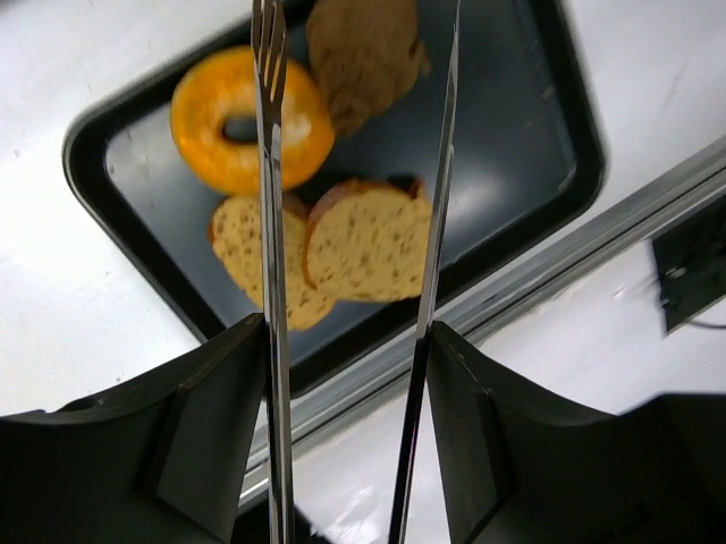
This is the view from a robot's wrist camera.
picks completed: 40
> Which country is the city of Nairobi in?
Nairobi is in Kenya.
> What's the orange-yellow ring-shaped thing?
It looks like a bagel.
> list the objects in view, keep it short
Tray, bagel, bread slices, brown lumpy item, fork, knife, gripper, metal rail
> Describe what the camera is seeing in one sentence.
A gripper holding a fork and a knife is above a dark tray with a bagel, bread slices and a brown lumpy item on a white surface.
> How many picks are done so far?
40 picks are done.
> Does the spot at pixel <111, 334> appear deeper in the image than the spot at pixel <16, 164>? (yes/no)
yes
